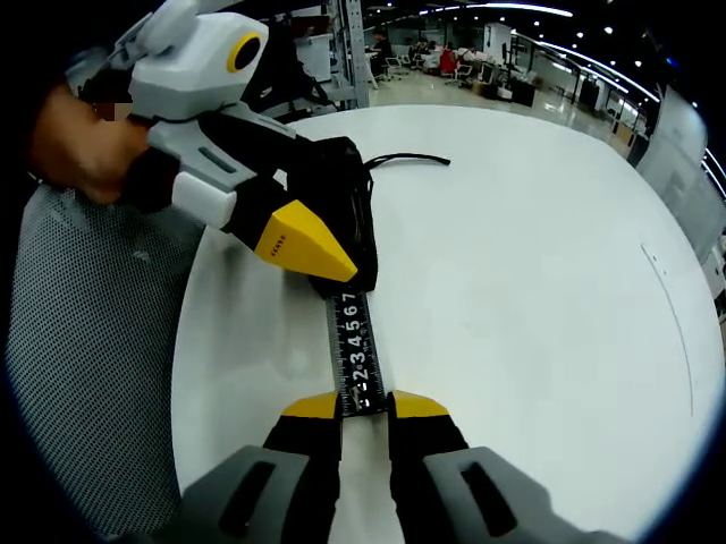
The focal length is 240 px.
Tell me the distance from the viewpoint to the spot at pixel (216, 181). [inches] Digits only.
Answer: 3.3
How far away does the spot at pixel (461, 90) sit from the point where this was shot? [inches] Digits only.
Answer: 115.3
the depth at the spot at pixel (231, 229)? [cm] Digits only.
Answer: 10.1
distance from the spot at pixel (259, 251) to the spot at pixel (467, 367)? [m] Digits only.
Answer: 0.134
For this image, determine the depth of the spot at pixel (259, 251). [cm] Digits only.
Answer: 10.6
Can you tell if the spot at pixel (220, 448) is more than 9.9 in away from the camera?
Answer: no
